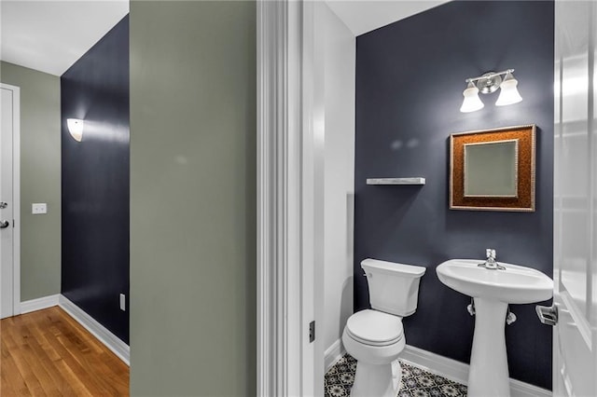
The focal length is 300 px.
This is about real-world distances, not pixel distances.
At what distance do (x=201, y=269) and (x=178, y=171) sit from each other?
0.35 m

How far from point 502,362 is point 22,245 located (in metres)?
4.20

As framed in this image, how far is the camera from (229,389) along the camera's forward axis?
892 mm

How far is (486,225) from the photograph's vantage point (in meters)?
1.96

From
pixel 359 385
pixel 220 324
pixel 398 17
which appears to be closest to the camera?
pixel 220 324

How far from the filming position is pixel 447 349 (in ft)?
6.84

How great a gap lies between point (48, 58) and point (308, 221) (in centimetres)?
346

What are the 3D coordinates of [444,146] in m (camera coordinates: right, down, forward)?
(1.01, -0.36, 2.10)

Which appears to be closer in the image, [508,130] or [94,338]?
[508,130]

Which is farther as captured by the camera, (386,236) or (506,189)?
(386,236)

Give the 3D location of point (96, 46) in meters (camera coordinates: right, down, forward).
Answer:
(-1.74, -1.31, 2.60)

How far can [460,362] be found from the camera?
6.65 feet

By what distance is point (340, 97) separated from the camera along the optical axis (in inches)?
90.9

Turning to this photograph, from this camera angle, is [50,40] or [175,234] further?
[50,40]

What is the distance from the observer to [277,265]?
75 centimetres

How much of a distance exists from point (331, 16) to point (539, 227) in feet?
6.33

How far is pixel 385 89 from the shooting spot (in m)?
2.35

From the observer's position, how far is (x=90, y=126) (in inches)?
106

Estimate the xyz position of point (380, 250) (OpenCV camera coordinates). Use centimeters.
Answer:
(64, 41, 237)

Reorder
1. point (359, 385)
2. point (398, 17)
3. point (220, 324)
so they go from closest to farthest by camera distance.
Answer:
point (220, 324)
point (359, 385)
point (398, 17)

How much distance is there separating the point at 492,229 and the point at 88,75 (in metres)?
3.49

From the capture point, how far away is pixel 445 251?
209cm

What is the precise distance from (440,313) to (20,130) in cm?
413
